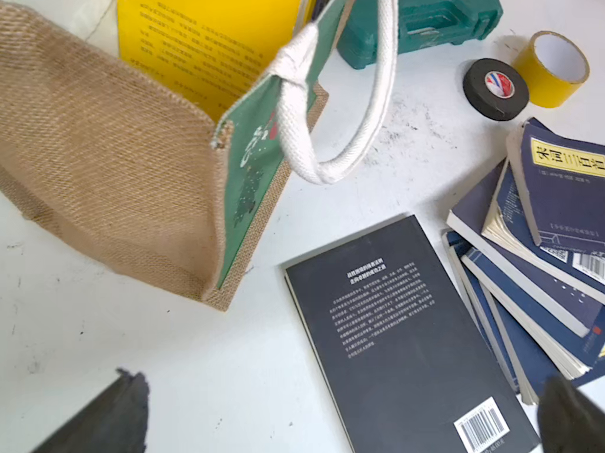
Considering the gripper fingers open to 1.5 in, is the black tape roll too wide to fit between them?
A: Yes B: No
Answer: A
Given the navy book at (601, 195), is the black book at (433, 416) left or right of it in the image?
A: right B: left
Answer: B
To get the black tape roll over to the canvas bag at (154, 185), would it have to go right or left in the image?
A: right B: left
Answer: B
